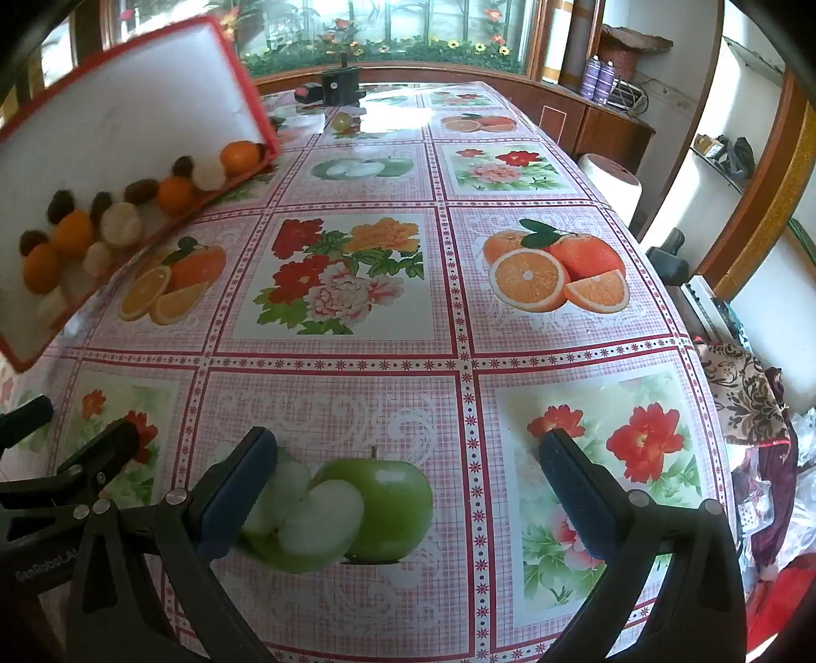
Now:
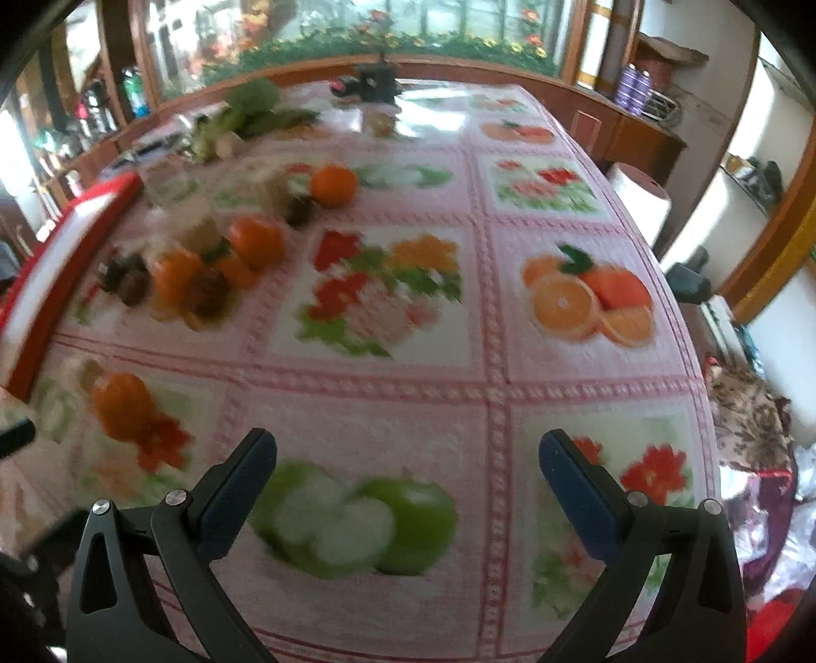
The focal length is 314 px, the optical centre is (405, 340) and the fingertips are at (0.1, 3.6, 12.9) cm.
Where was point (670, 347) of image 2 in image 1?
[647, 307]
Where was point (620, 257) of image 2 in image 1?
[586, 227]
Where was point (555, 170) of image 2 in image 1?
[516, 153]
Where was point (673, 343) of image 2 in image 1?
[651, 303]
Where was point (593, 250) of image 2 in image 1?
[557, 223]
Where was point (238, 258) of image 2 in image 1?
[203, 254]
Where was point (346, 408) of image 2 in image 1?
[307, 387]
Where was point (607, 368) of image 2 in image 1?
[580, 336]
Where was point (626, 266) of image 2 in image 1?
[593, 234]
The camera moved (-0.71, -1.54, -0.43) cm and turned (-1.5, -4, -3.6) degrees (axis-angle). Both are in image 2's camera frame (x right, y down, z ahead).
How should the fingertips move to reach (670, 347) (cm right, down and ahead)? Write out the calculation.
Same point in image 1: (647, 307)
Lens distortion: too large to triangulate
Estimated depth: about 13.6 cm
Right of the camera: about 15.6 cm
Down from the camera: about 0.4 cm
Offset = (right, down, depth) - fingertips = (15.6, 0.4, 13.6) - (0.1, 3.6, 12.9) = (15.5, -3.2, 0.7) cm
Is that point where the fingertips would close? no
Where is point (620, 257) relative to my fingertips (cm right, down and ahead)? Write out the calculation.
Same point in image 1: (586, 227)
Lens distortion: large, but it has little effect on this depth
Corrected for the turn = (586, 227) rotated by (1.5, 4, 3.6) degrees = (626, 225)
Disparity in y = 225 - 257 = -32 px
Pixels from centre = 225 - 340 = -115 px
Depth = (focal length * move down - pixels from centre * move ahead) / disparity = (314 * (-1.54) - (-115) * (-0.43)) / (-32) = (-483.56 - 49.45) / (-32) = -533.01 / (-32) = 16.7 cm
Right of the camera: about 14.2 cm
Down from the camera: about -5.4 cm
Offset = (right, down, depth) - fingertips = (14.2, -5.4, 16.7) - (0.1, 3.6, 12.9) = (14.1, -9.0, 3.8) cm
Is that point where the fingertips would close? no
